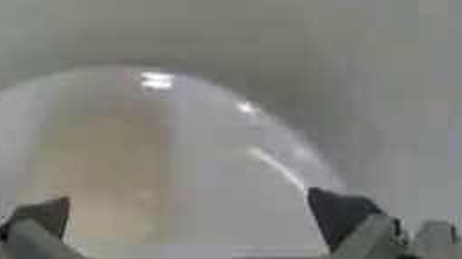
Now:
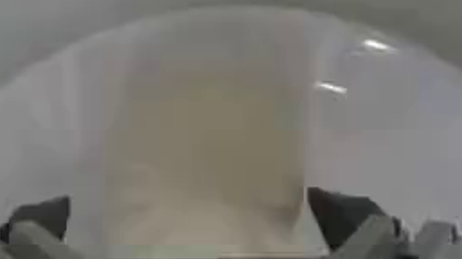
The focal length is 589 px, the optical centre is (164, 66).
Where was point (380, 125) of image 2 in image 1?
[223, 150]
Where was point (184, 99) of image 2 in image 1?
[84, 131]
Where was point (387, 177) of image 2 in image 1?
[229, 187]
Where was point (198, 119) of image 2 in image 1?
[95, 145]
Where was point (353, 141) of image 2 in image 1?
[204, 161]
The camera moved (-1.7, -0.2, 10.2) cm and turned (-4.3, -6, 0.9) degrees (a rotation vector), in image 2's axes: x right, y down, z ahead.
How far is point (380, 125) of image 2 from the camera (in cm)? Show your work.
Match in image 1: (223, 150)
Lens distortion: small
Without the rotation = (223, 150) rotated by (4.3, 6, -0.9) degrees = (286, 105)
Disparity in x = 286 − 380 = -94 px
Pixels from centre = 286 − 164 = 122 px
Depth = (focal length × move right − pixels from centre × move ahead) / disparity = (589 × (-1.7) − 122 × 10.2) / (-94) = (-1001.3 − 1244.4) / (-94) = -2245.7 / (-94) = 23.9 cm
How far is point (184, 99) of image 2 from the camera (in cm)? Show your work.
Match in image 1: (84, 131)
Lens distortion: small
Without the rotation = (84, 131) rotated by (4.3, 6, -0.9) degrees = (147, 87)
Disparity in x = 147 − 184 = -37 px
Pixels from centre = 147 − 164 = -17 px
Depth = (focal length × move right − pixels from centre × move ahead) / disparity = (589 × (-1.7) − (-17) × 10.2) / (-37) = (-1001.3 − (-173.4)) / (-37) = -827.9 / (-37) = 22.4 cm
